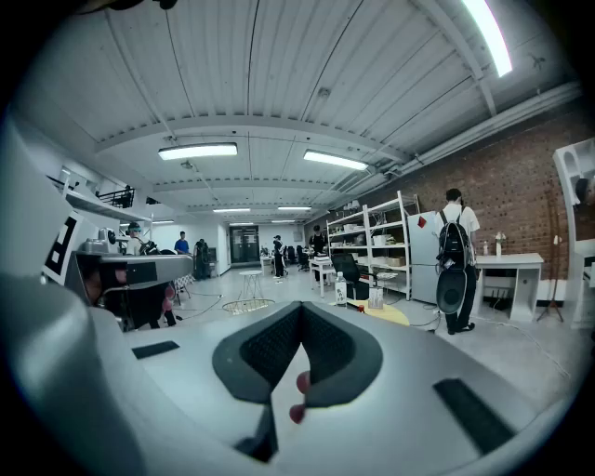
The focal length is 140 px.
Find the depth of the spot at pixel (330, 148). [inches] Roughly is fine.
91
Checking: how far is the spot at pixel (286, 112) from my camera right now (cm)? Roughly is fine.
150
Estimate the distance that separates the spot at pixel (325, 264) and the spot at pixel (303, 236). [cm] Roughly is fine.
332
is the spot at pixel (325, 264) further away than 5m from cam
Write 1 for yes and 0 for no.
0
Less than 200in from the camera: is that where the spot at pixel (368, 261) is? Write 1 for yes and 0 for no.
1
